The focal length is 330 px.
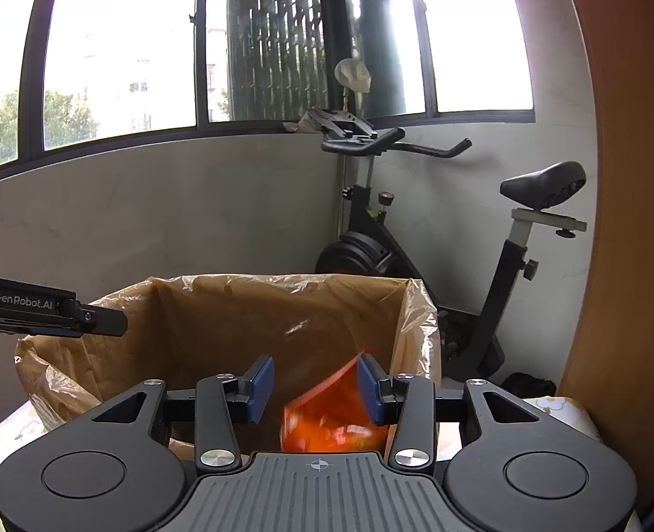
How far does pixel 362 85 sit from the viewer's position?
53.57 inches

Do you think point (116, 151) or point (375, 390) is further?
point (116, 151)

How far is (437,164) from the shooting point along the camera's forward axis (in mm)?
1154

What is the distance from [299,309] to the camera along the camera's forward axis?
299 millimetres

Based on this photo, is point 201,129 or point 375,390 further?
point 201,129

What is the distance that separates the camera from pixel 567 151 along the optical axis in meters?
0.760

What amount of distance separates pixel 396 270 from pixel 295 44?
52.09 inches

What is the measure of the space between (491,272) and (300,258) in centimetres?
80.7

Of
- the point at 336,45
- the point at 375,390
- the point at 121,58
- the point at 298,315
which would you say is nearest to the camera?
the point at 375,390

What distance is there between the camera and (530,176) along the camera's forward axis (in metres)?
0.638

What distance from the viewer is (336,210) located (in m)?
1.546

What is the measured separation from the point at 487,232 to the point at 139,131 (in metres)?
1.349

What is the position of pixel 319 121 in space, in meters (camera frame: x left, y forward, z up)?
(0.025, 1.047, 0.489)

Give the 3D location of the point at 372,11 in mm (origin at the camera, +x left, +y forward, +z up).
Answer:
(-243, 1326, 1323)

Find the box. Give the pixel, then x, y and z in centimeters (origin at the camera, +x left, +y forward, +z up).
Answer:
(278,320), at (4.6, 30.6, -5.1)

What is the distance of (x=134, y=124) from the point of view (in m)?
1.050

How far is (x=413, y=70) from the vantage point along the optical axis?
1259 millimetres

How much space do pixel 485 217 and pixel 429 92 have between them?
2.004 feet
